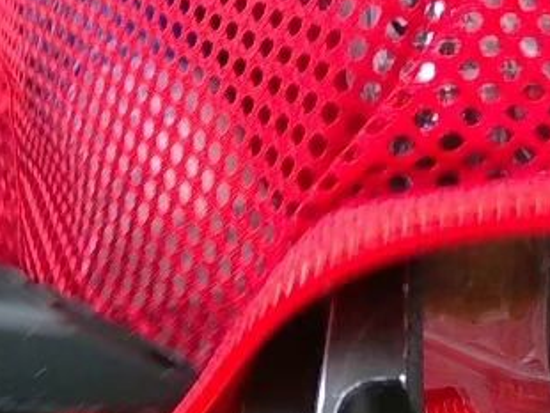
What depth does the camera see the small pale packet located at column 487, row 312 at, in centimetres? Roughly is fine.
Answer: Roughly 8 centimetres.
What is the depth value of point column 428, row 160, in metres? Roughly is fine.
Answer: Around 0.08 metres.
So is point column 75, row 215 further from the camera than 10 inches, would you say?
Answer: No.
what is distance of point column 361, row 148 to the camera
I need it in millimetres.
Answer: I'd say 80 millimetres.
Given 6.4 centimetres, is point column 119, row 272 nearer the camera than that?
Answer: No.
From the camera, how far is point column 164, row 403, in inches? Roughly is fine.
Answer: Close to 3 inches.
